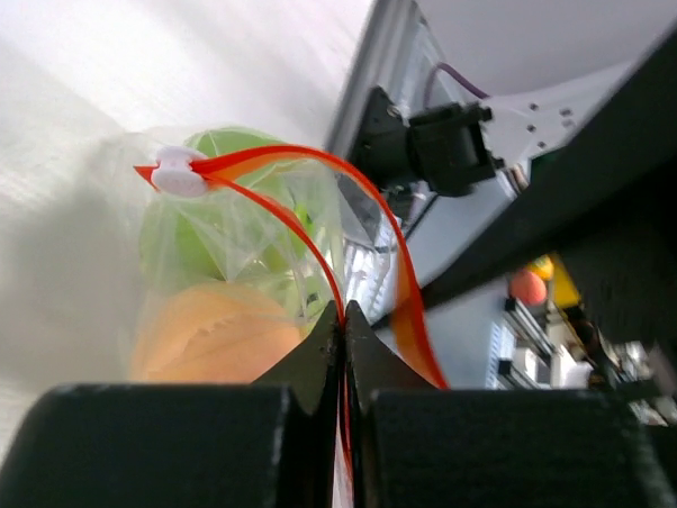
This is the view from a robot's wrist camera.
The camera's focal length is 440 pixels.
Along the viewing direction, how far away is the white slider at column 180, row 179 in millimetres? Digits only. 156
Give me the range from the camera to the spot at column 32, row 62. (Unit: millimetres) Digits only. 251
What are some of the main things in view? Clear zip bag, black gripper jaws, robot parts
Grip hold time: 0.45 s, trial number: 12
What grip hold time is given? The grip hold time is 0.45 s.
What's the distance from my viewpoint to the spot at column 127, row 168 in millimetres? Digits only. 290
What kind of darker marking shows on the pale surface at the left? A soft grey shadow
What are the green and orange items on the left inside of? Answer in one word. Bag
